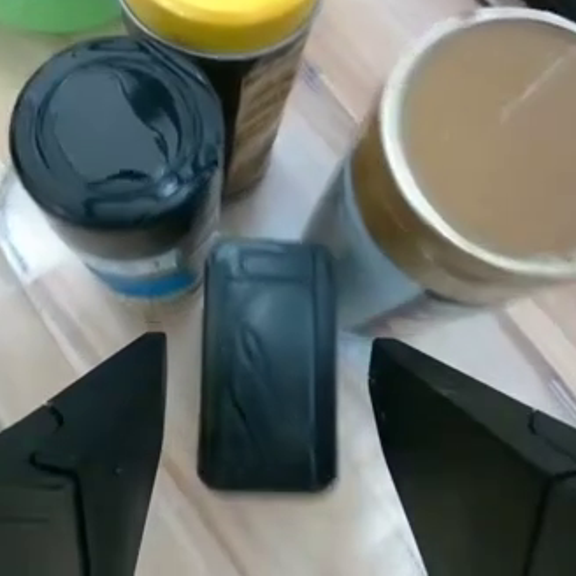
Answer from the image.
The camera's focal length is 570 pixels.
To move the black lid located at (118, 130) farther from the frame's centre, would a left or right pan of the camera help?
right

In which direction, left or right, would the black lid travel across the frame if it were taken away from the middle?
left

